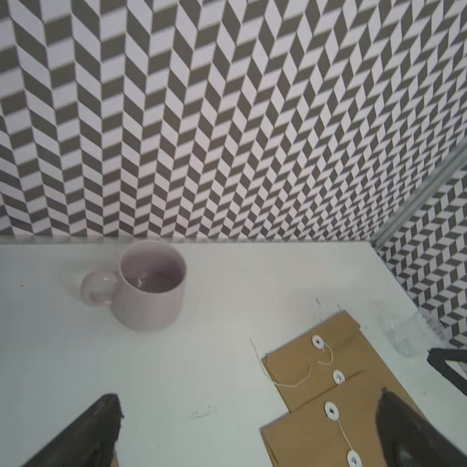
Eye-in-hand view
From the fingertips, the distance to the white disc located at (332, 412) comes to 40.1 centimetres.
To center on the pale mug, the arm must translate left.
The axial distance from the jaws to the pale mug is 22.8 centimetres.
